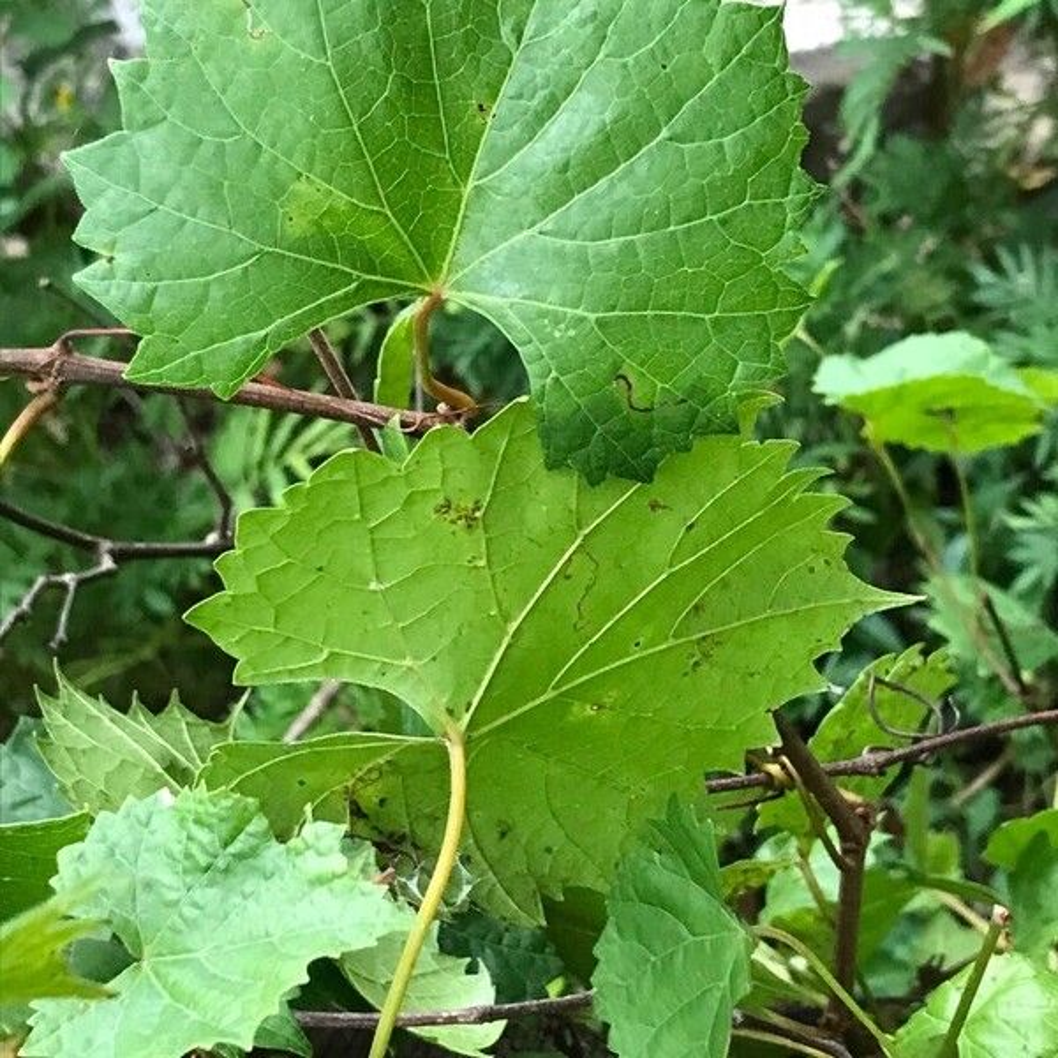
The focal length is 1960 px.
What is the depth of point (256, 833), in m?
0.293
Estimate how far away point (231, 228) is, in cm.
30.0
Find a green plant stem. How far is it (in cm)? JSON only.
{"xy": [972, 984], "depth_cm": 32.0}
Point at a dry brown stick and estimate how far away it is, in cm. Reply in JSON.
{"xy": [849, 857], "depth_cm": 35.6}
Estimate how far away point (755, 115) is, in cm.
29.5
